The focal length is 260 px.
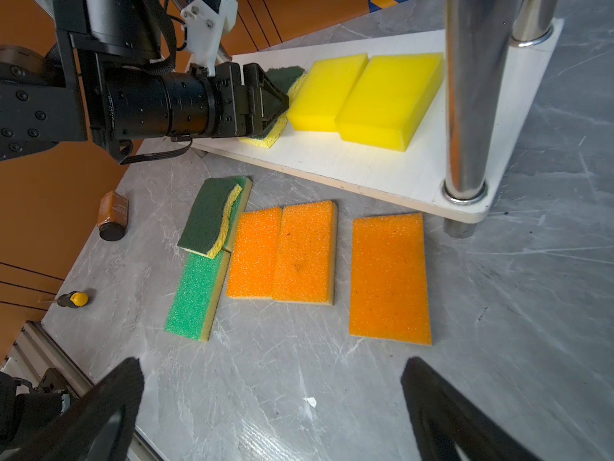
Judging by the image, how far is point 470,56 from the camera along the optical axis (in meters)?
0.126

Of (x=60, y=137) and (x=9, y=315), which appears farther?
(x=9, y=315)

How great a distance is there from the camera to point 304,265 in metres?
0.300

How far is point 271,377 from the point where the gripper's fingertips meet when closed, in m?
0.217

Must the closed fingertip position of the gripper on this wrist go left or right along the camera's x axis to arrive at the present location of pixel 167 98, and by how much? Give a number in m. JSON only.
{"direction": "left", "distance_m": 0.113}

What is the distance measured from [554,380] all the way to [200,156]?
0.555 meters

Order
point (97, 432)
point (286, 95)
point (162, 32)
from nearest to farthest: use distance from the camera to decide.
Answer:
point (97, 432) < point (162, 32) < point (286, 95)

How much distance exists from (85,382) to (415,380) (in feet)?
1.735

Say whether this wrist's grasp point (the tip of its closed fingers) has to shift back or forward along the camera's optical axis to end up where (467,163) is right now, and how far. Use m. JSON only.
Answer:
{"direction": "forward", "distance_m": 0.089}

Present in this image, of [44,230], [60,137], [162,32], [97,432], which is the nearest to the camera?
[97,432]

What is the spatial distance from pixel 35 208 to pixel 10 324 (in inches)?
10.15

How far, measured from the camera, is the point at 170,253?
43.2cm

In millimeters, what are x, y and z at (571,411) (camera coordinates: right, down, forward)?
(178, 115, 203)

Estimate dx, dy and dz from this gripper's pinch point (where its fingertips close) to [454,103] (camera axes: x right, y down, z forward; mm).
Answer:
(91, -112, 53)

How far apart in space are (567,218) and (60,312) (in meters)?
0.806

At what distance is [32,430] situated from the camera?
0.318m

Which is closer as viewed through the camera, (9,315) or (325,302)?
(325,302)

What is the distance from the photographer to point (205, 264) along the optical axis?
36.2 centimetres

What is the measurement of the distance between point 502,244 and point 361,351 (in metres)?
0.158

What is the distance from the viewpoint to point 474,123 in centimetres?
15.8

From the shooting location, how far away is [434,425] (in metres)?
0.087

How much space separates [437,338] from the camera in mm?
246

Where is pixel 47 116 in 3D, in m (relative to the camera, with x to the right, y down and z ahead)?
(-0.180, -0.074, 0.156)

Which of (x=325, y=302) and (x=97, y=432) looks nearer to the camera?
(x=97, y=432)

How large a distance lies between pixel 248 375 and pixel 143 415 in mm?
169

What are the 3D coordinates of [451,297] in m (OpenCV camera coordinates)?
(0.129, 0.057, 0.254)

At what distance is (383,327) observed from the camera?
24.6 cm
